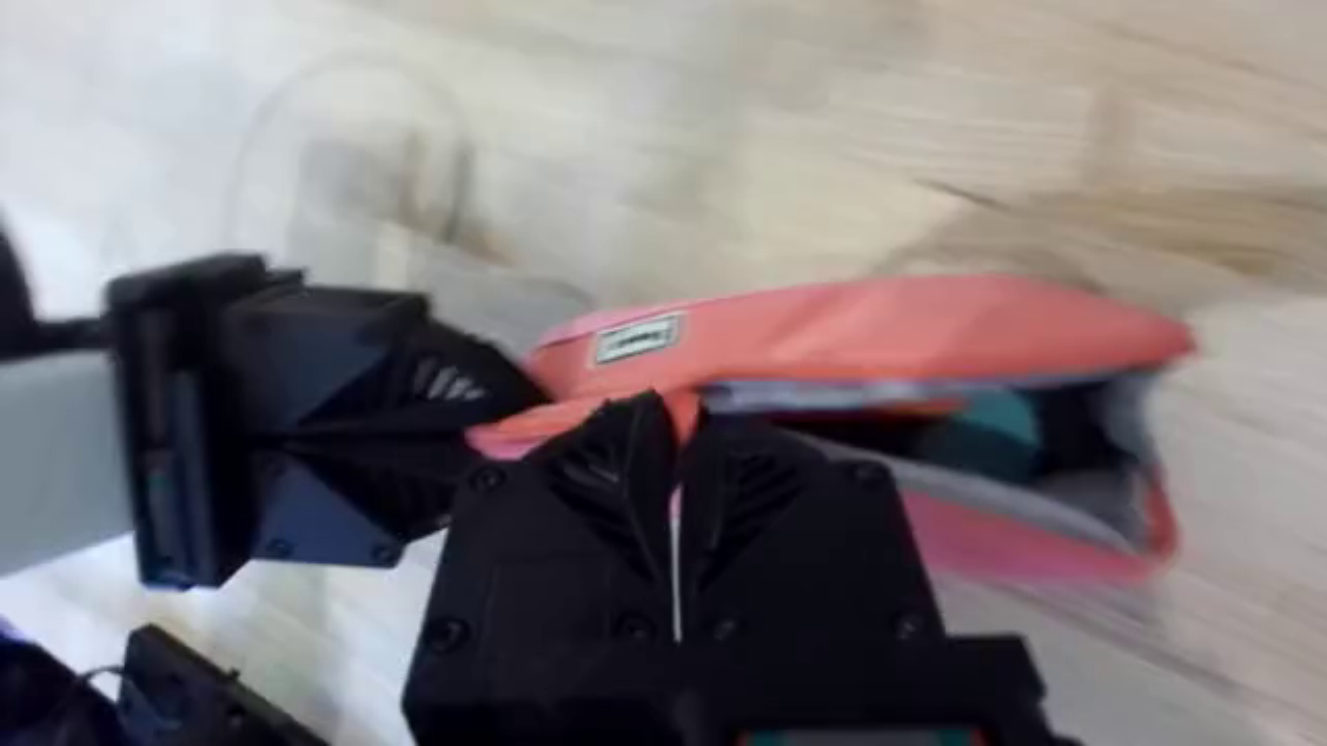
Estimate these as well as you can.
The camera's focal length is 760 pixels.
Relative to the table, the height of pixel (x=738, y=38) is 0 centimeters.
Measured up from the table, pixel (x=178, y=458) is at 15 centimeters.
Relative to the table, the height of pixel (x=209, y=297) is 14 centimeters.
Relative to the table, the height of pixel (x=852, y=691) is 23 centimeters.
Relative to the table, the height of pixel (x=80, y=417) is 17 centimeters.
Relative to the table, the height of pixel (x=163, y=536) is 15 centimeters.
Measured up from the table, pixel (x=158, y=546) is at 15 centimeters.
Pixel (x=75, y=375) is 17 centimeters above the table.
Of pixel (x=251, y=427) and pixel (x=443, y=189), pixel (x=443, y=189) is lower.
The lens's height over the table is 31 centimeters.
